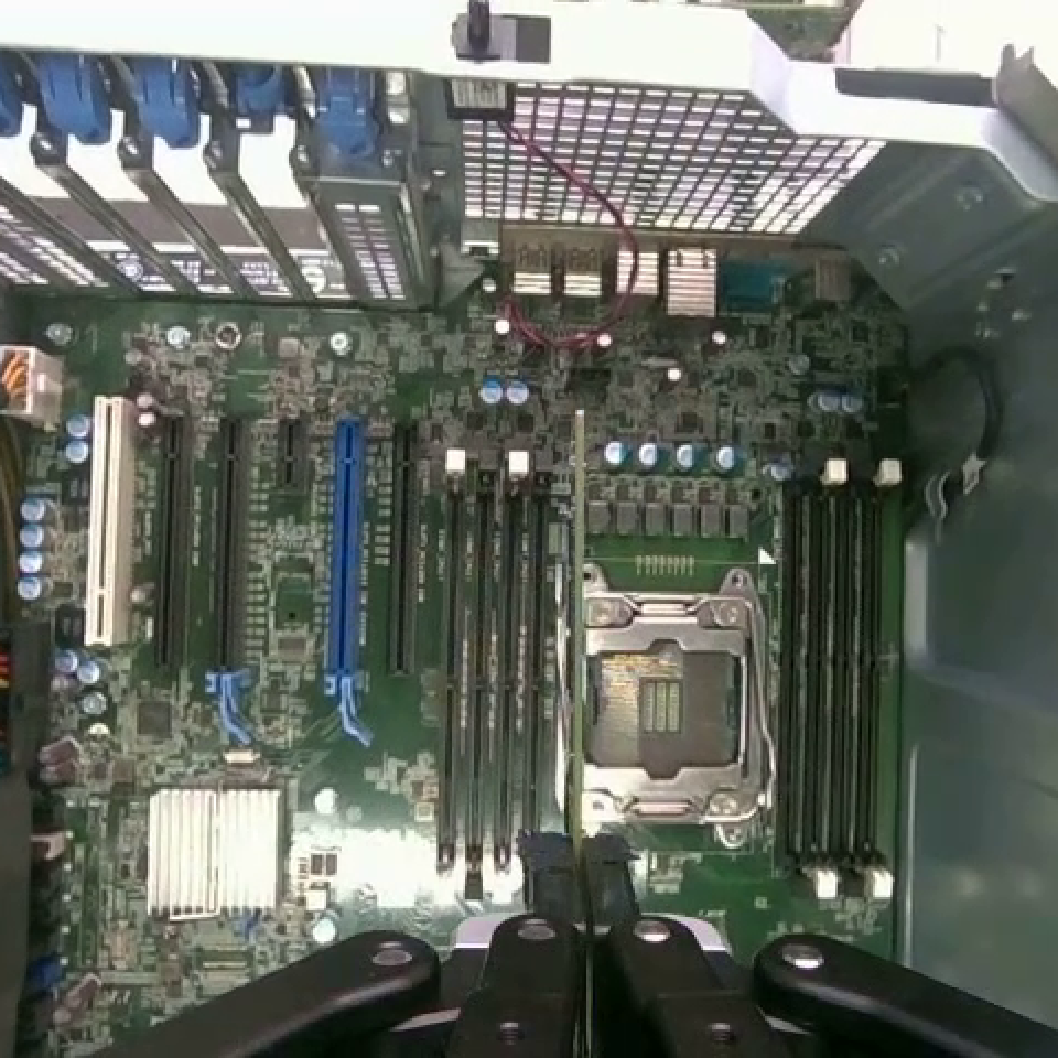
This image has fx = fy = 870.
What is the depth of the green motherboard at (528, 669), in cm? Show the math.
Physical span ≈ 30.3 cm
Edges: (59, 676), (896, 664)
Span in pixels = √((896 - 59)² + (676 - 664)²) = 837 px
Distance from the camera = focal length × physical span / span in pixels = 870 × 30.3 / 837 = 31.5 cm
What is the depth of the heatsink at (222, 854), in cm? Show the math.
Physical span ≈ 4.5 cm
Edges: (148, 854), (281, 854)
Span in pixels = 281 - 148 = 133 px
Distance from the camera = focal length × physical span / span in pixels = 870 × 4.5 / 133 = 29.4 cm
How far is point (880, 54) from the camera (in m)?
0.354
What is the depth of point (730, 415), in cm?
32.4
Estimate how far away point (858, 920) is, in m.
0.322
